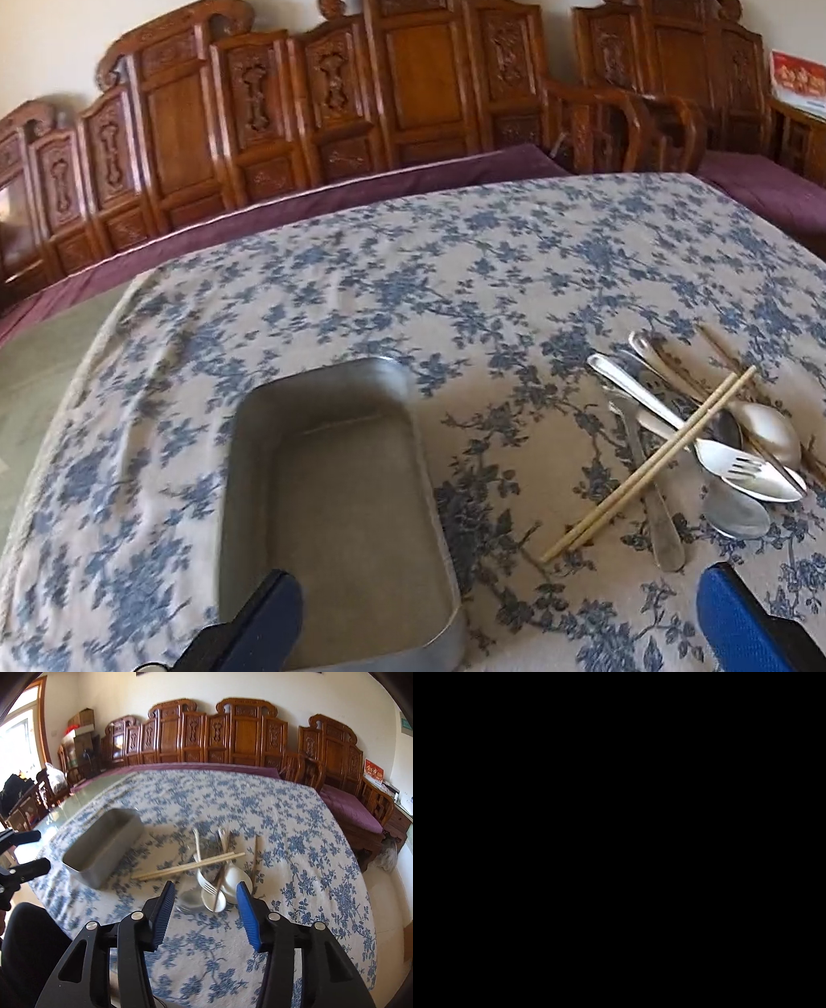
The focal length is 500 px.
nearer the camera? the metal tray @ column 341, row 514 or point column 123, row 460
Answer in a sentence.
The metal tray @ column 341, row 514 is closer.
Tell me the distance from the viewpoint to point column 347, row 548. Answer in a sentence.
It's about 11.1 inches away.
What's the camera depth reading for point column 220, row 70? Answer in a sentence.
It's 47.8 inches away.
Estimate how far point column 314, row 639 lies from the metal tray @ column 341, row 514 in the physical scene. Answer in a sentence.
It's about 3.4 inches.
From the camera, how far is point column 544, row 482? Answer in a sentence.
It's 11.7 inches away.
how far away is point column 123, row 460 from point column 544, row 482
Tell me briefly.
Looks like 14.3 inches.
